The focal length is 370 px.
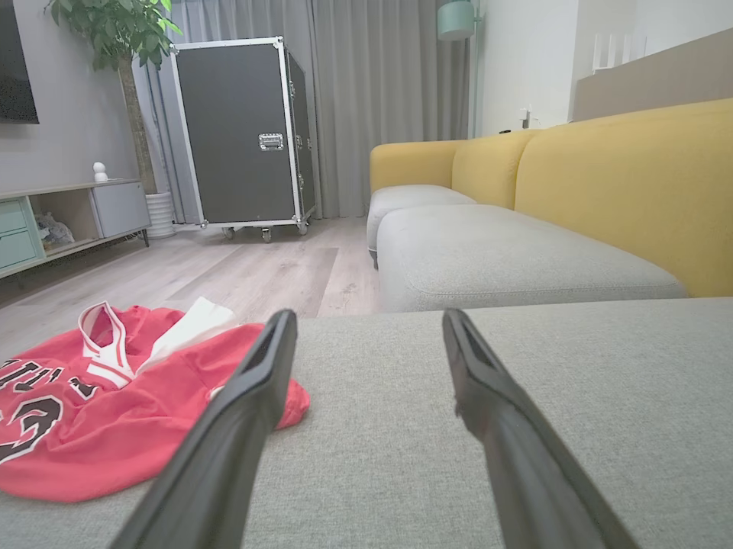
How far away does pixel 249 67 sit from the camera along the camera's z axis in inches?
94.29

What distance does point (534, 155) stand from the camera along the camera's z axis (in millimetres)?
1487

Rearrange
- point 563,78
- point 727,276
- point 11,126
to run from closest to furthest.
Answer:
1. point 727,276
2. point 563,78
3. point 11,126

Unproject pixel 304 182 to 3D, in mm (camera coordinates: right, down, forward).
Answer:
(-484, -716, 2940)

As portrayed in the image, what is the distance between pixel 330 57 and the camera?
3.422m

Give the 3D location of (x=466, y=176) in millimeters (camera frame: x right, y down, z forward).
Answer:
(643, -628, 2411)

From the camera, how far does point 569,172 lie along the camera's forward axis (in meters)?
1.220

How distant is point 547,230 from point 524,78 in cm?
172.4

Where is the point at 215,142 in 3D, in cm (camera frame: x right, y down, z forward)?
(-101.1, -88.4, 252.6)

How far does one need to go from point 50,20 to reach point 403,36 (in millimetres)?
2641

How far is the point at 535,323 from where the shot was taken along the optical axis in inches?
16.98

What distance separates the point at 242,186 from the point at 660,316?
258.1 centimetres

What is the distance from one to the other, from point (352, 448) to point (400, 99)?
373.2 cm

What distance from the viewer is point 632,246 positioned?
899 mm

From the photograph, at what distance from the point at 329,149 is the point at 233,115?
4.217ft

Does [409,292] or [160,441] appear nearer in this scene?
[160,441]

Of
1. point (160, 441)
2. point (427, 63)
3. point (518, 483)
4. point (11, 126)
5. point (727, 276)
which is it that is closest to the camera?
point (518, 483)

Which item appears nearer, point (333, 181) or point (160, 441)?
point (160, 441)

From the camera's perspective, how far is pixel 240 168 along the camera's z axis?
257.6 cm

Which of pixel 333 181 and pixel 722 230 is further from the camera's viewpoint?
pixel 333 181

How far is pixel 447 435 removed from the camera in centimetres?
26.1

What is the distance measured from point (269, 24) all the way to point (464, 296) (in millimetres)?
3650

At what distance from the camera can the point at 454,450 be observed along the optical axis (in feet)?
0.818
